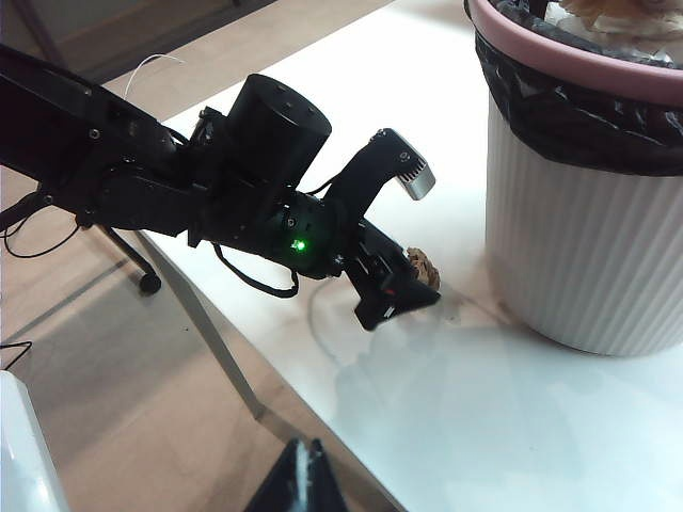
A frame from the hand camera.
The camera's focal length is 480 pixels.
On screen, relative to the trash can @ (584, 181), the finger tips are lower.
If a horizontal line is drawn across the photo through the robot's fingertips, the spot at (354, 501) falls below it.
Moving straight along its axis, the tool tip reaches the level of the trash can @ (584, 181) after 192 millimeters.
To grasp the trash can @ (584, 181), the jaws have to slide right.
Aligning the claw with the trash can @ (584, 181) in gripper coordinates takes 136 millimeters to the right and 25 millimeters down.
